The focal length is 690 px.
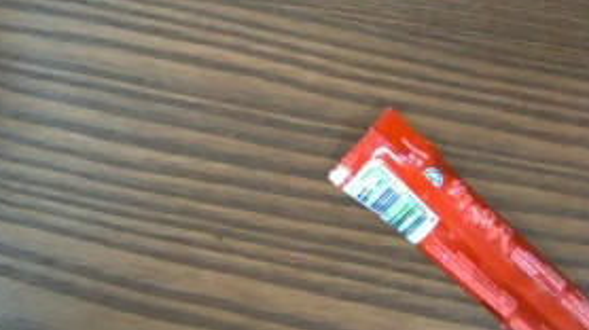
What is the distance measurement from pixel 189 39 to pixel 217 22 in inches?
0.45

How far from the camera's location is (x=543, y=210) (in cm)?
26.0

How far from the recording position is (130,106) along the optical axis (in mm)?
246

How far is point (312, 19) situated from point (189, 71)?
0.154ft

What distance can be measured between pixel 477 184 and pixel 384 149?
3.7cm

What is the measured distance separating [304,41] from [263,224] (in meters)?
0.067

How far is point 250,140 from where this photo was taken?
250 mm

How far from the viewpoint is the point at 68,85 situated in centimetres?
24.3

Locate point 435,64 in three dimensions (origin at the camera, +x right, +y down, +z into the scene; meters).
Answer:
(0.049, -0.035, 0.255)

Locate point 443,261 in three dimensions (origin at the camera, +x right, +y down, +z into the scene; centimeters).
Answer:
(5.3, 3.5, 25.2)

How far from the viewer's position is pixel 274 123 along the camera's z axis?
9.86 inches

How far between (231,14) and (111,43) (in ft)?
0.144

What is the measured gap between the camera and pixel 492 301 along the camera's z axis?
25.2 centimetres

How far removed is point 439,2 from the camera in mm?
255

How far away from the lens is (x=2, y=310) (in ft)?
0.795

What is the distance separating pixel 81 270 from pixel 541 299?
6.56 inches

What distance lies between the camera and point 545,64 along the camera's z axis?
10.20 inches

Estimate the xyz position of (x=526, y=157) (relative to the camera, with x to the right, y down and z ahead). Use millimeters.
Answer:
(83, -2, 259)
